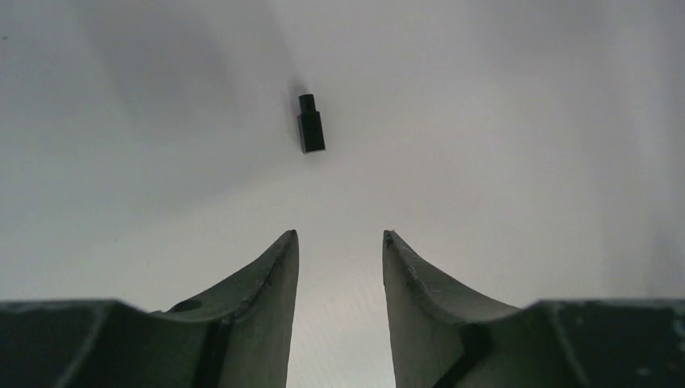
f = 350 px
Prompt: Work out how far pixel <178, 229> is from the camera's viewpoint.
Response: Roughly 0.196 m from the viewpoint.

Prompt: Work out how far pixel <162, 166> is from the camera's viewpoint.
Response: Roughly 0.190 m from the viewpoint.

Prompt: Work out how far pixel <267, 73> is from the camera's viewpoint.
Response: Roughly 0.202 m from the viewpoint.

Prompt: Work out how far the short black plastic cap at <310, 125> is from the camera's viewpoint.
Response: Roughly 0.203 m from the viewpoint.

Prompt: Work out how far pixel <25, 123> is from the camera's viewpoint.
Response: Roughly 0.170 m from the viewpoint.

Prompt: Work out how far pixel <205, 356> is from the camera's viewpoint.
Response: Roughly 0.053 m from the viewpoint.

